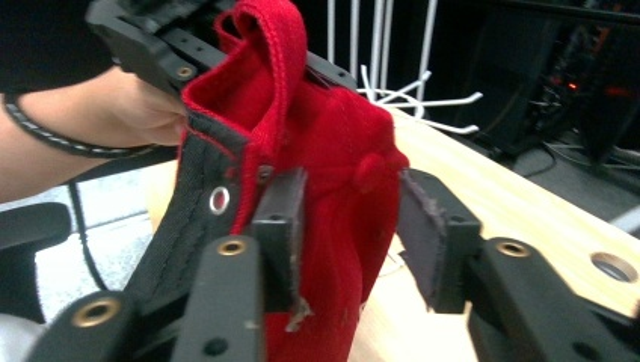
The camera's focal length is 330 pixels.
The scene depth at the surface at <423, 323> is 361 millimetres.
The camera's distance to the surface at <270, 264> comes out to 74 millimetres.
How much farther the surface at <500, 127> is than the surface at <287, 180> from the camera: 1555 millimetres.
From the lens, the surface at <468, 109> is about 1696 millimetres away.
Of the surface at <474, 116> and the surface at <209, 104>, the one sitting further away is the surface at <474, 116>.
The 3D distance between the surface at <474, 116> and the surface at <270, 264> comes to 1856 millimetres.
